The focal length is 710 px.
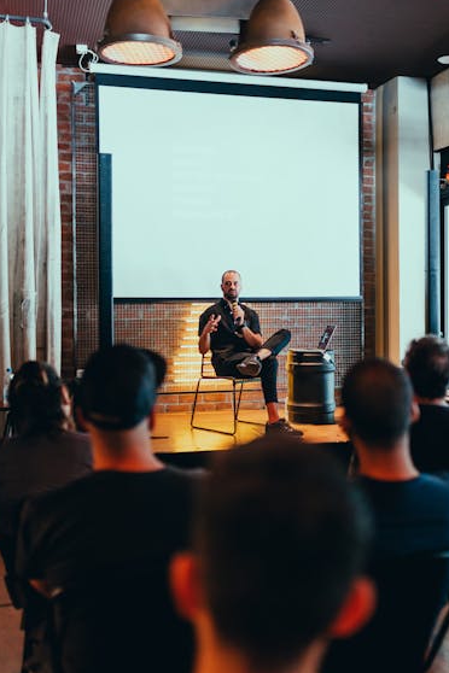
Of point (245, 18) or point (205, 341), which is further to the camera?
point (205, 341)

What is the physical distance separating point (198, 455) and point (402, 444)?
312 centimetres

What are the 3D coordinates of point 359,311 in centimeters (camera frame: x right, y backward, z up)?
(123, -646, 23)

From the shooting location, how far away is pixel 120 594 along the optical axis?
135 cm

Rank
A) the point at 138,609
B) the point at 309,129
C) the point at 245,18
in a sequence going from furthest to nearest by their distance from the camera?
the point at 309,129 → the point at 245,18 → the point at 138,609

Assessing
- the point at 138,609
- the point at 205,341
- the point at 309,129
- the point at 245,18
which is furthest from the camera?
the point at 309,129

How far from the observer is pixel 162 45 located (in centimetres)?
324

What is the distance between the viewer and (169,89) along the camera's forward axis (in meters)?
5.88

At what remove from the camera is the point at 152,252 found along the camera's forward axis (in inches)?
233

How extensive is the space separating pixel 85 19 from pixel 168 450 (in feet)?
10.1

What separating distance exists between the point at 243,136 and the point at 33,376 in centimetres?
408

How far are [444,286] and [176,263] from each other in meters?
2.47

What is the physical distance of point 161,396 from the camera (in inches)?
239

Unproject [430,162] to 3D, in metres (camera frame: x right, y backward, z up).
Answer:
(1.84, -6.32, 1.56)

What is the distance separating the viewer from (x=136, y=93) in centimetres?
581

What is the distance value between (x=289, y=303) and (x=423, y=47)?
7.64 feet

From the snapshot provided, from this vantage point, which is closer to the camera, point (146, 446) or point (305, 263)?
point (146, 446)

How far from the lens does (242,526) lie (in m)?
0.66

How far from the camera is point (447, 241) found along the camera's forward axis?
21.2 feet

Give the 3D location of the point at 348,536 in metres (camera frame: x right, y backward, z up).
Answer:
(0.12, -0.68, -0.19)

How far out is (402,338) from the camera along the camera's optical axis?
6326 millimetres

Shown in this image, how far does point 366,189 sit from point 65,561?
18.6 feet

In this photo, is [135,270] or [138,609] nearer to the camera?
[138,609]
